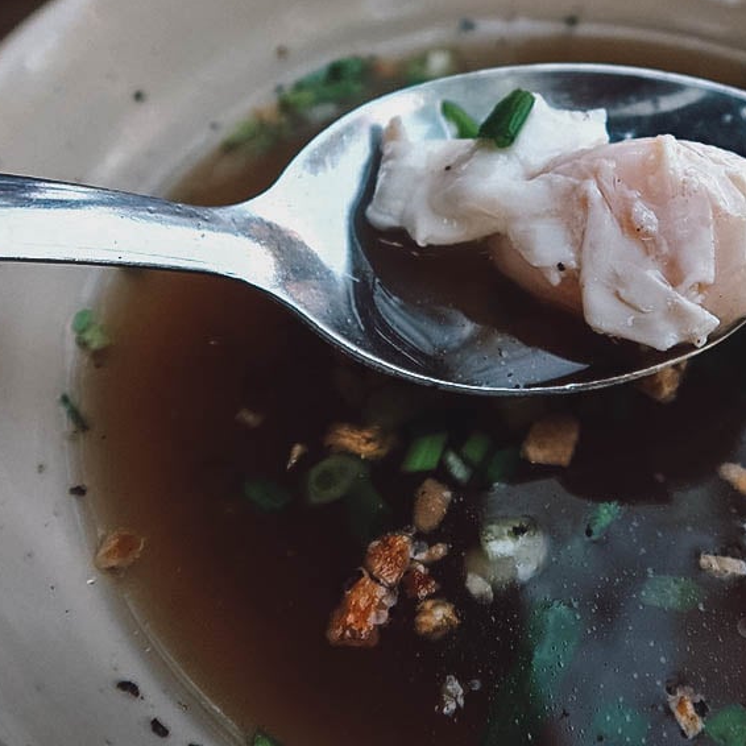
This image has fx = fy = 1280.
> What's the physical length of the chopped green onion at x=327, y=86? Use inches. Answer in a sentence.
It measures roughly 0.6 inches.
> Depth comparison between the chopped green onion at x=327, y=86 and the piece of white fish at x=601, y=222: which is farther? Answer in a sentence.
I think the chopped green onion.
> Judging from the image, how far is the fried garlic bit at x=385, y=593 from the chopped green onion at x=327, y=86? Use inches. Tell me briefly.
Just about 2.9 inches.
